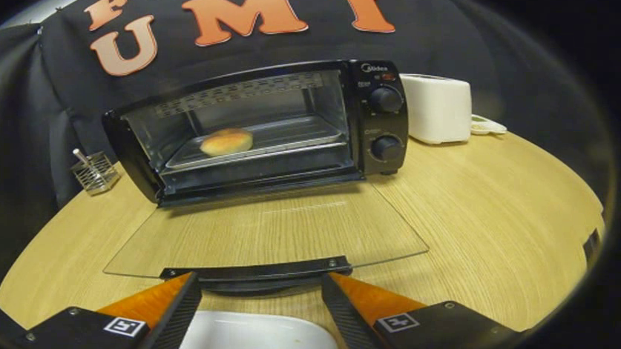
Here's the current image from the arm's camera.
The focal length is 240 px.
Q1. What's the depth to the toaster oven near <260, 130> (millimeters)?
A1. Approximately 400 millimeters.

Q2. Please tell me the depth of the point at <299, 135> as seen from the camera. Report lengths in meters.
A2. Approximately 0.341 meters.

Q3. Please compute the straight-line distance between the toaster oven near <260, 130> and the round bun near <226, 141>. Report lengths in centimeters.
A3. Approximately 9.3 centimeters.

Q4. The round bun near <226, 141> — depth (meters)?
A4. Approximately 0.319 meters.

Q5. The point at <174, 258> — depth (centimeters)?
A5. Approximately 23.2 centimeters.

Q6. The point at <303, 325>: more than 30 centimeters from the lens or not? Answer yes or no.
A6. No.

